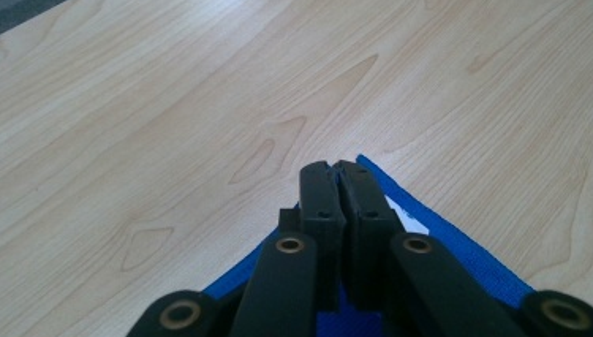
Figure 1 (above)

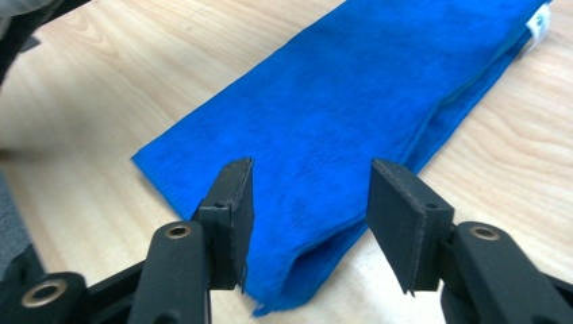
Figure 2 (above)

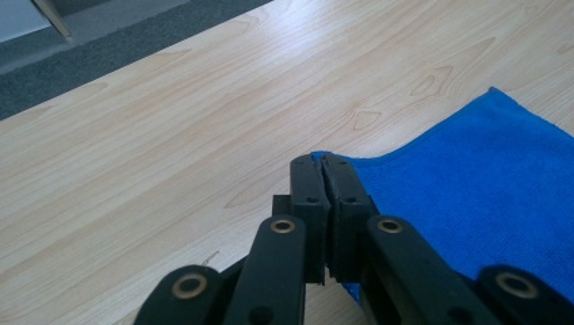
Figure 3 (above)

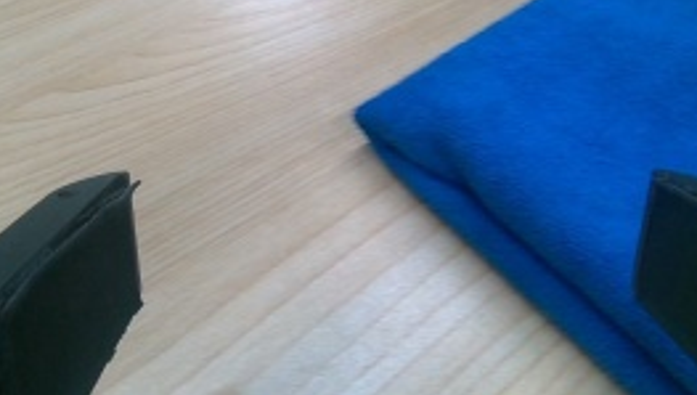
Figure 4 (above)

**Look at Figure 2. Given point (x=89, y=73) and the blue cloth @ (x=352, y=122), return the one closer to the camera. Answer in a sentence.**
The blue cloth @ (x=352, y=122) is nearer the lens.

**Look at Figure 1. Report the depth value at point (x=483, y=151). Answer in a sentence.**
The camera is 206mm from point (x=483, y=151).

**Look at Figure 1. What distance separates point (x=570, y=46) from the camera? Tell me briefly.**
246mm, roughly.

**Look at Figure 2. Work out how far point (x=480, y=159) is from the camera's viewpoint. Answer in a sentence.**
It's about 173mm away.

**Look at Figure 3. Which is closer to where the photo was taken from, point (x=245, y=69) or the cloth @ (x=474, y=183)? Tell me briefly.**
the cloth @ (x=474, y=183)

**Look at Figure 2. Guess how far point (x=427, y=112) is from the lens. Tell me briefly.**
193mm.

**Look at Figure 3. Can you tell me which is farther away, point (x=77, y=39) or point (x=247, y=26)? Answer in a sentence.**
That would be point (x=77, y=39).

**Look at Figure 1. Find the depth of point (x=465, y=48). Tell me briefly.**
Approximately 241mm.

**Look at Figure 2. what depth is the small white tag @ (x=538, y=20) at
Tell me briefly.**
Looks like 212mm.

